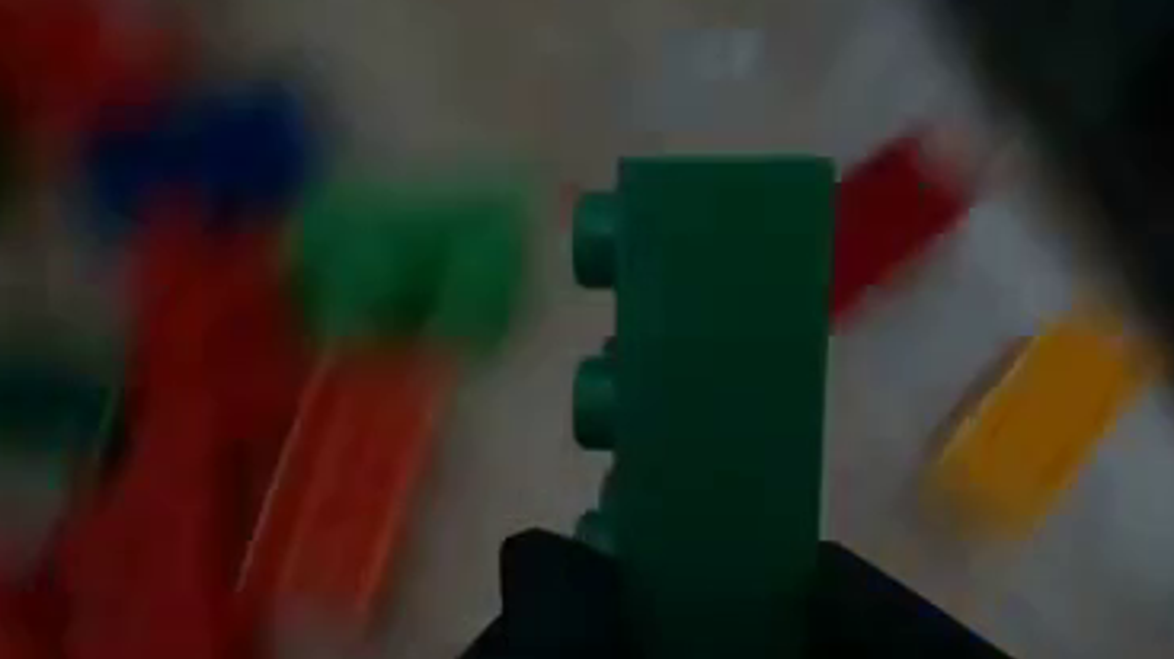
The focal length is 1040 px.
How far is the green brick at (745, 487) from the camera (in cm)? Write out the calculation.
True size ≈ 1.9 cm
Edges: (606, 487), (820, 487)
Apparent size = 820 − 606 = 214 px
Distance = focal length × true size / apparent size = 1040 × 1.9 / 214 = 9.2 cm
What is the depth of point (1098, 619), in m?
0.30
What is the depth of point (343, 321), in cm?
28.1
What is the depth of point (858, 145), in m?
0.35
